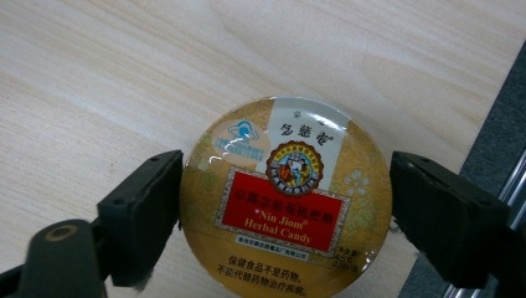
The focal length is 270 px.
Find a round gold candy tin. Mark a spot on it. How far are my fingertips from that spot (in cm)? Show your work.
Where the fingertips would meet: pixel (283, 164), depth ~ 11.2 cm
Round gold candy tin: pixel (285, 184), depth ~ 8.7 cm
Ahead = object depth - fingertip depth = 8.7 - 11.2 = -2.5 cm
Right of the fingertips ~ -0.1 cm
Down from the fingertips ~ 0.5 cm
Total distance = sqrt(ahead**2 + right**2 + down**2) = sqrt((-2.5)**2 + (-0.1)**2 + 0.5**2) = 2.6 cm
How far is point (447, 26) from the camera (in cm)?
10.8
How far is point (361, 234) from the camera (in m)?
0.087
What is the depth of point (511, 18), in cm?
10.8
